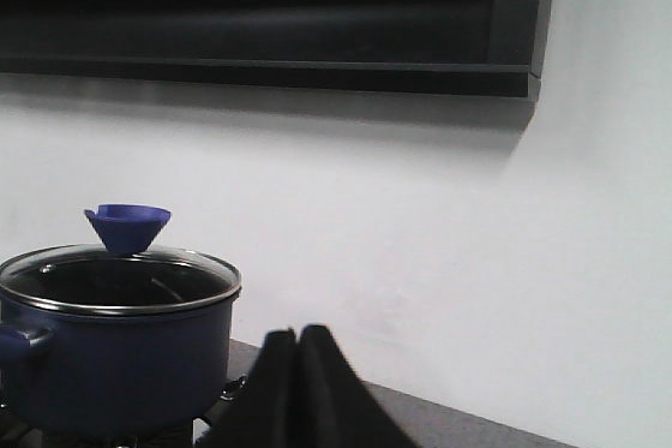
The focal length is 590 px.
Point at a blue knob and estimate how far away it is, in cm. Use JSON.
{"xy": [127, 228], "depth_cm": 41.1}
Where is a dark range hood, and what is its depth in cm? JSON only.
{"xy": [239, 7], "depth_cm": 63.9}
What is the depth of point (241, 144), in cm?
70.8
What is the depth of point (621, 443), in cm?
53.3
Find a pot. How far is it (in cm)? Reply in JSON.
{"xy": [112, 363], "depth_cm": 35.6}
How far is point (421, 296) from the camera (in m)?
0.61
